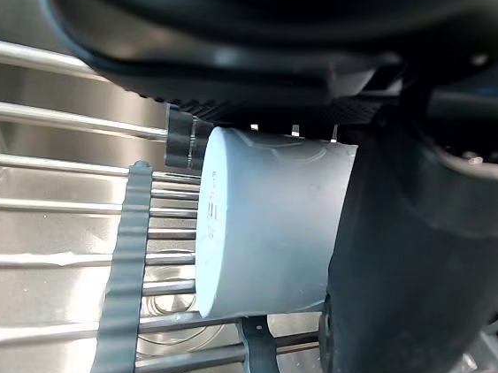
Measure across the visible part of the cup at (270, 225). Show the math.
True span ≈ 5.8 cm
Edges: (258, 315), (282, 138)
Apparent span = √((282 - 258)² + (315 - 138)²) = 179 px
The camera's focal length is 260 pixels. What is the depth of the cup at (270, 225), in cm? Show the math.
Distance = focal length · true span / apparent span = 260 · 5.8 / 179 = 8.4 cm
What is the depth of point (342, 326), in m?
0.070
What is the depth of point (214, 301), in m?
0.082
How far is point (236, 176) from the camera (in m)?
0.078
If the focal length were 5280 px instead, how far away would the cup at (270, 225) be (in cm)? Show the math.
Distance = focal length · true span / apparent span = 5280 · 5.8 / 179 = 171.1 cm
